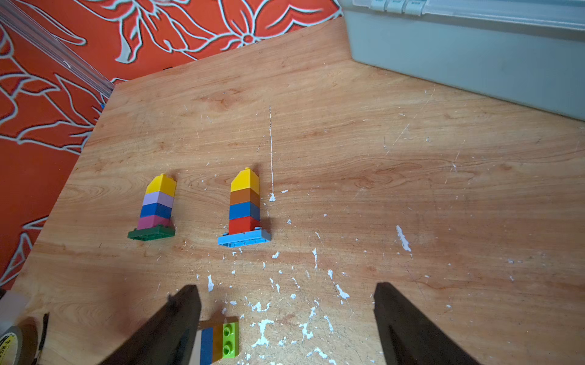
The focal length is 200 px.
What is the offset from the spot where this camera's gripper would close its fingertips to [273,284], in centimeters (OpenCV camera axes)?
(-1.7, 7.7, 16.7)

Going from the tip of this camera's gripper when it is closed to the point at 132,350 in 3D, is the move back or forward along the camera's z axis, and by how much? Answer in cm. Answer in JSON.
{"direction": "back", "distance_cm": 3.4}

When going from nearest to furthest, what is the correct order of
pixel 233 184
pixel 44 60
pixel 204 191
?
pixel 233 184, pixel 204 191, pixel 44 60

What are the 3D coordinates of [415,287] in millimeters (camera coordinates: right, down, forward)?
(136, 108, 216)

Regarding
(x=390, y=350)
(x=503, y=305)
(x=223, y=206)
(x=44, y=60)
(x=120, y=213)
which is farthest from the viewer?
(x=44, y=60)

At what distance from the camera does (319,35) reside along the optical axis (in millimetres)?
430

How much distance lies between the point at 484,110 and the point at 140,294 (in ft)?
1.79

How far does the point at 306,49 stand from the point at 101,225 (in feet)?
1.76

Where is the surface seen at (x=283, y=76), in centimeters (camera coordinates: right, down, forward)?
(-0.4, -19.1, 41.5)

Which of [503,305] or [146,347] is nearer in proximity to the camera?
[146,347]

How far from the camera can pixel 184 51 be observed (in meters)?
0.56

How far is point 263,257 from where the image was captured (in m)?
0.28

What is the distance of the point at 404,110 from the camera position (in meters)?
0.30

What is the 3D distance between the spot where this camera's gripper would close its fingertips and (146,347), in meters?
0.05

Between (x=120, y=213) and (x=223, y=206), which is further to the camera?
(x=120, y=213)

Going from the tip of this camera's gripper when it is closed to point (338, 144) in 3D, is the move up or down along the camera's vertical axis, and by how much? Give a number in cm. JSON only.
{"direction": "up", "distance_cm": 9.8}

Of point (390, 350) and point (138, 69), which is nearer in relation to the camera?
point (390, 350)

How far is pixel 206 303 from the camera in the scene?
28.1cm

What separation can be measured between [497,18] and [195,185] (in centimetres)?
43.2

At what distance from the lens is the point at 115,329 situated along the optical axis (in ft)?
1.01

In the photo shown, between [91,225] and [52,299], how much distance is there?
0.421ft

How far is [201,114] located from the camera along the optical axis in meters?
0.45

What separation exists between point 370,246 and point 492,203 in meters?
0.14

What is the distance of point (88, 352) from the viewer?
308mm

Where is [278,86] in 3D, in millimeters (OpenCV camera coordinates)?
(-16, -170, 409)

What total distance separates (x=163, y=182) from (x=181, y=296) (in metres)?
0.33

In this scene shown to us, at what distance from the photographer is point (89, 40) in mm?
557
